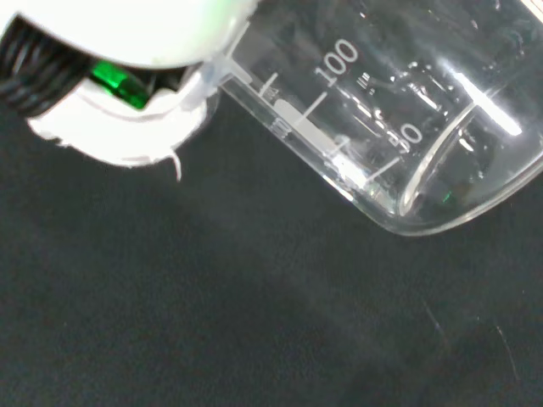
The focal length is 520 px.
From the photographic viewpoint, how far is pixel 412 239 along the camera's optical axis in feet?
0.86

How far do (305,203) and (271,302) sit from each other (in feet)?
0.17

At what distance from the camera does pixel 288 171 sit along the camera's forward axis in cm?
25.5

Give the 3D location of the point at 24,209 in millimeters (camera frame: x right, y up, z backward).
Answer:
(-108, -2, -226)

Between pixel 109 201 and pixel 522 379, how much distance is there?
216mm

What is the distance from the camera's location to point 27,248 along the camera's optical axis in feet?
0.73

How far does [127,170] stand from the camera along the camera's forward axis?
23.9cm

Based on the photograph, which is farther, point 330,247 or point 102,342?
point 330,247

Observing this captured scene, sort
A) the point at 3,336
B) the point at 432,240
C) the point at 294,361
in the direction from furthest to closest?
the point at 432,240 > the point at 294,361 > the point at 3,336

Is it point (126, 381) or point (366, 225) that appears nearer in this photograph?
point (126, 381)

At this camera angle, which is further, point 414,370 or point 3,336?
point 414,370

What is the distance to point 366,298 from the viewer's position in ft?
0.82

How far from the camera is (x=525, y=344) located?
0.26 meters

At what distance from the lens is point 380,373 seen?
244 millimetres

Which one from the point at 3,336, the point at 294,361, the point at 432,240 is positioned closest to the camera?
the point at 3,336

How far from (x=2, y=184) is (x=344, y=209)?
0.15 meters

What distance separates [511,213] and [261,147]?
0.14 m

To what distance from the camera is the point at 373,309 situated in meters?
0.25

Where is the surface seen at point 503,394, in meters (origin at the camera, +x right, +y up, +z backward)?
(0.112, -0.093, -0.254)

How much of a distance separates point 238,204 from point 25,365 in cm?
11.2

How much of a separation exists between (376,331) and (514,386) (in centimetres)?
7.5

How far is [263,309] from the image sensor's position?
0.783 feet

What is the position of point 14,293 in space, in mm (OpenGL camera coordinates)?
(-108, -37, -218)
